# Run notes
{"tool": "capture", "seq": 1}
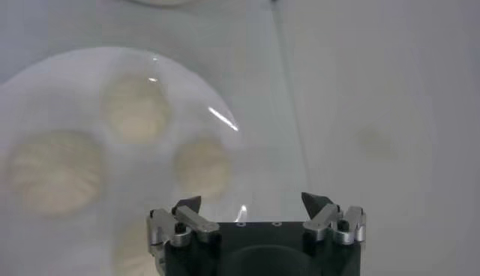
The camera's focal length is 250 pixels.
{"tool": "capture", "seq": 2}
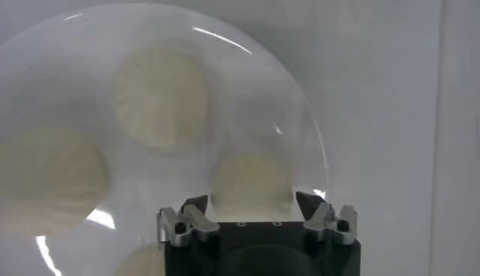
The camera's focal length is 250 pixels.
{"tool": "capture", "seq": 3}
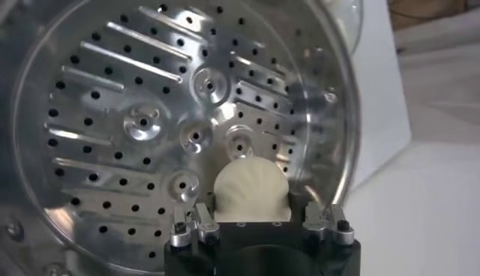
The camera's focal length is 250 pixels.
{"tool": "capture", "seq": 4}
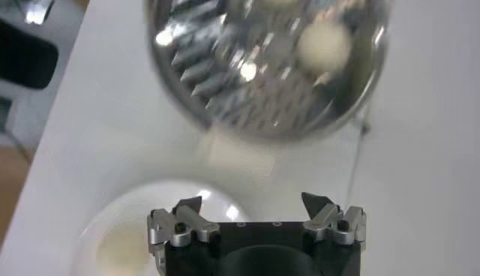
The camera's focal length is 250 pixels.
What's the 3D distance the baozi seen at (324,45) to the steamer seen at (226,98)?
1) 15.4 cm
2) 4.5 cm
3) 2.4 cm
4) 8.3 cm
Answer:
1
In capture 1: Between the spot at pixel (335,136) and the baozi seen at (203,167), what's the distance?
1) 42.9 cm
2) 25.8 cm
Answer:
2
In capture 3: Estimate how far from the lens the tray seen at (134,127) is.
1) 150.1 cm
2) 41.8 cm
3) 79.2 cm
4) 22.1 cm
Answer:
4
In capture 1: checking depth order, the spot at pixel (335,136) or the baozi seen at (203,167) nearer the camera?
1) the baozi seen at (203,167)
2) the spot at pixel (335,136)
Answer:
1
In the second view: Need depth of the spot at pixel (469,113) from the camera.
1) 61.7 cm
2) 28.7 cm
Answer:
2
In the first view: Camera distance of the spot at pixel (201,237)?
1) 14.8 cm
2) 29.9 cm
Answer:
1
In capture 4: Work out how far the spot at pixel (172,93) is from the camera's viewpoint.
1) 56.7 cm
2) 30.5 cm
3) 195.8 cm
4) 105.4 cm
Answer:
2
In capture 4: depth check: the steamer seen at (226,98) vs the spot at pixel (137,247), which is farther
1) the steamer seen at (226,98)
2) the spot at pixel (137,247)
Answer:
2
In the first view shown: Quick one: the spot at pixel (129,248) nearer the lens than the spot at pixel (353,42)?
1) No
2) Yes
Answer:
2
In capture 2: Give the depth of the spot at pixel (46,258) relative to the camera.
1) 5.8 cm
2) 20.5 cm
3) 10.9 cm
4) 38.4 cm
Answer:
2
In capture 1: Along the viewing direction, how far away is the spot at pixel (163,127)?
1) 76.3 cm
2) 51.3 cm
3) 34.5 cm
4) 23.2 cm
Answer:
3
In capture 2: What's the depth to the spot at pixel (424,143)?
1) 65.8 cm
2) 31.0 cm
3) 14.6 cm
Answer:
2
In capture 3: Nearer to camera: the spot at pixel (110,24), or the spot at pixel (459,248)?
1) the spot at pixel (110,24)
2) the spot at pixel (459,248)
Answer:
1
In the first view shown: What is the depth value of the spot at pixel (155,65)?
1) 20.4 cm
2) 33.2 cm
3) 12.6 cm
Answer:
2
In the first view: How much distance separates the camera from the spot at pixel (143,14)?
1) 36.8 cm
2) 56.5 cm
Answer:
1
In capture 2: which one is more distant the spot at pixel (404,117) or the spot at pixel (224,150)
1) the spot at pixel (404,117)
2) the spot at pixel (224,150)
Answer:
1
